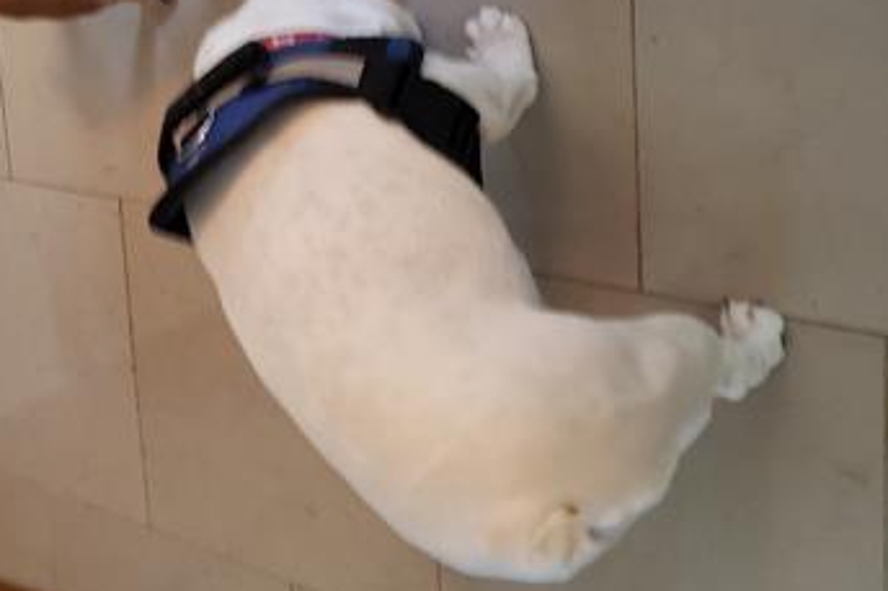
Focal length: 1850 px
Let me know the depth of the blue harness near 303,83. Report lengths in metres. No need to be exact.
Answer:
It's roughly 1.39 m from the lens.
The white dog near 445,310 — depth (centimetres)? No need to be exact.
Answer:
I'd say 125 cm.
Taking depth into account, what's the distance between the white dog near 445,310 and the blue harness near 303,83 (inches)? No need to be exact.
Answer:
9 in or so.
